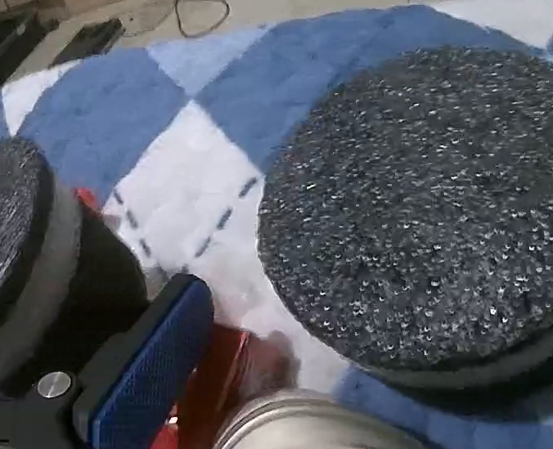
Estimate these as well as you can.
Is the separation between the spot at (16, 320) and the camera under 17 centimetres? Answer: yes
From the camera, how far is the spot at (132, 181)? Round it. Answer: It's about 22 centimetres away.
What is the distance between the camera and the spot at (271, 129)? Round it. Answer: Approximately 20 centimetres.
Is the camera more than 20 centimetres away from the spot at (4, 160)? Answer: no
